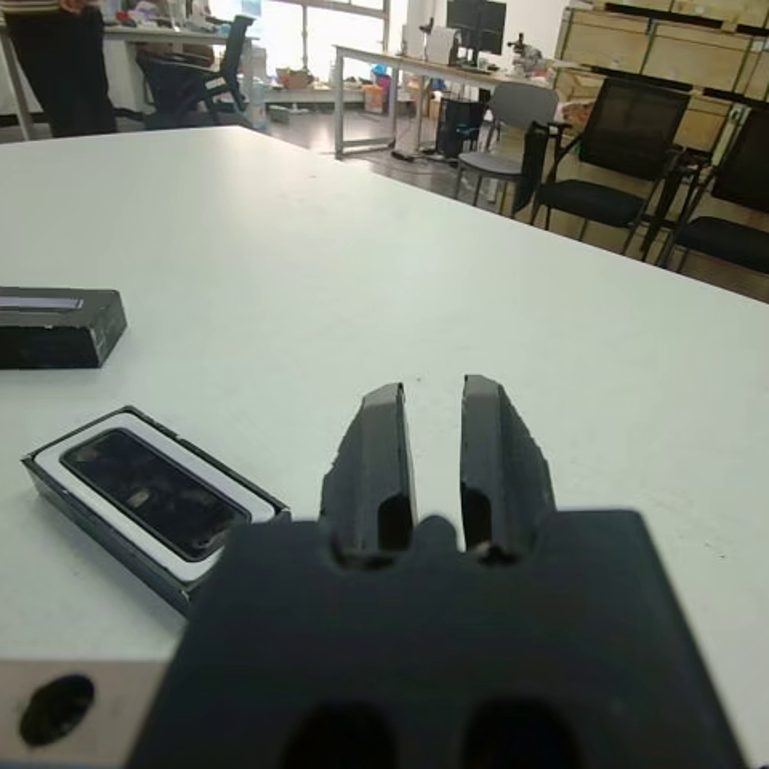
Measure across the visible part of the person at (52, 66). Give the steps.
Real span ≈ 28.8 cm
Opposite edges: (22, 71), (105, 60)
Apparent span = √((105 − 22)² + (71 − 60)²) = 84 px
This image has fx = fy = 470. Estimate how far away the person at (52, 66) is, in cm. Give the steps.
Distance = focal length × real span ÷ apparent span = 470 × 28.8 ÷ 84 = 161.1 cm
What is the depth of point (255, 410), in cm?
27.2
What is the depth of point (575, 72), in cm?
224.2
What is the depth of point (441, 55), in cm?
284.5
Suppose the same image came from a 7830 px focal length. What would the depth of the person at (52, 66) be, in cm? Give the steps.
Distance = focal length × real span ÷ apparent span = 7830 × 28.8 ÷ 84 = 2684.6 cm
